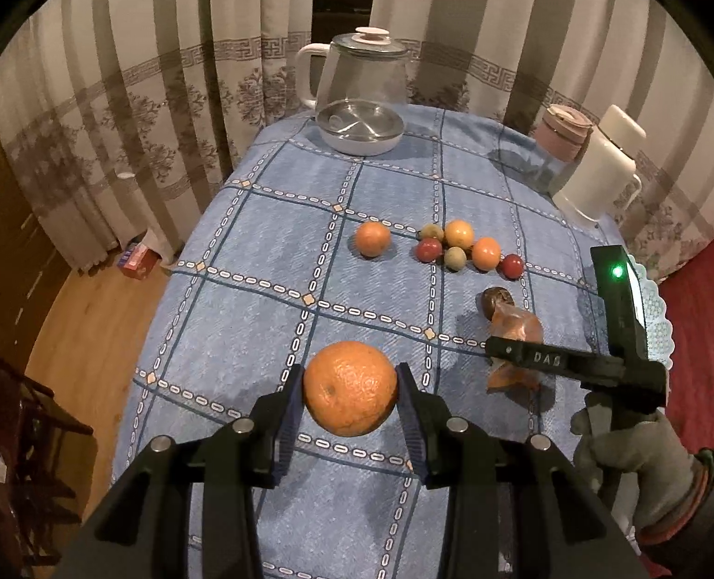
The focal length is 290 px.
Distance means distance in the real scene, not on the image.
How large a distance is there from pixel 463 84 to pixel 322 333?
1.918ft

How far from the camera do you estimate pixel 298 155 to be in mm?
392

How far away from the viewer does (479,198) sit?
1.279 feet

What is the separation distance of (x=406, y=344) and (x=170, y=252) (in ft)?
3.73

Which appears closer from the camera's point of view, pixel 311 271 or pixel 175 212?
pixel 311 271

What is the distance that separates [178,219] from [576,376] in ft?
3.43

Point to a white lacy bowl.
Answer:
(656, 313)

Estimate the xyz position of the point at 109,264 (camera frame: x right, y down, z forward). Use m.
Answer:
(-1.316, -0.147, 1.091)

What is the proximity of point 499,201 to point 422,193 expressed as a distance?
13.2cm

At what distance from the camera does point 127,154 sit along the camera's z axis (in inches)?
24.61

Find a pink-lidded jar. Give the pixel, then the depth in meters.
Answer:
(563, 132), 0.314 meters

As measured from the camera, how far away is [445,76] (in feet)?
1.53

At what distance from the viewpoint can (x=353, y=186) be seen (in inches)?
14.59

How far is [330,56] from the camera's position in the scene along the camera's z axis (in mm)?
306

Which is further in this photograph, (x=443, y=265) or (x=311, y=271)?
(x=443, y=265)

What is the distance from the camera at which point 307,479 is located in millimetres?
193

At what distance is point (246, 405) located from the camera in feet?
0.71

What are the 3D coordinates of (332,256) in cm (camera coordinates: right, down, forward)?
(-2.7, -3.6, 30.9)

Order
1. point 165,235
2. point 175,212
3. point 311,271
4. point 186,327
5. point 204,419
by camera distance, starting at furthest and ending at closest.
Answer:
point 165,235
point 175,212
point 311,271
point 186,327
point 204,419

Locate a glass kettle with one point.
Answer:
(360, 114)

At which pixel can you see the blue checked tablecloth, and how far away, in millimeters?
(270, 289), 278 millimeters

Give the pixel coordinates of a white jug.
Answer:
(600, 172)
